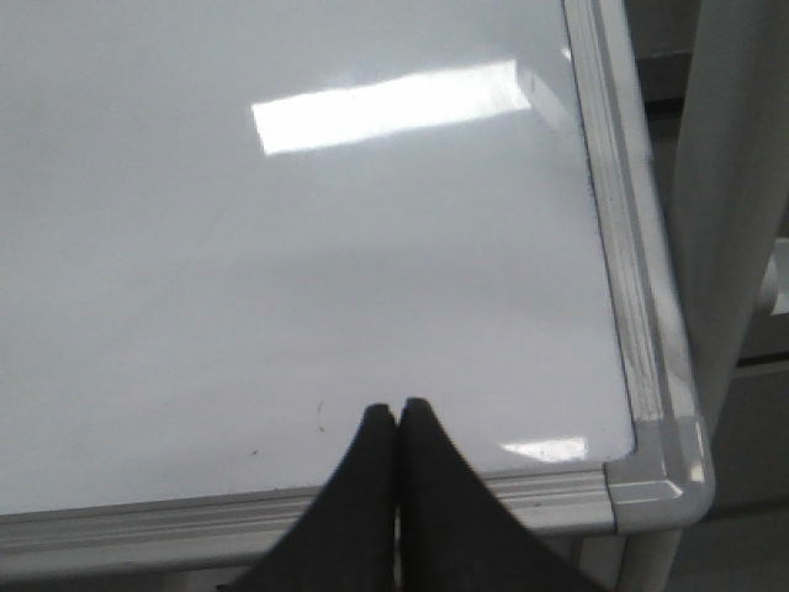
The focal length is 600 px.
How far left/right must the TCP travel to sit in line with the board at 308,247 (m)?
Left: 0.030 metres.
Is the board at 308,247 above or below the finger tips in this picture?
Above.
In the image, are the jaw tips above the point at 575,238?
No.
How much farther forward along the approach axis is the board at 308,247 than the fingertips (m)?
Roughly 0.101 metres.
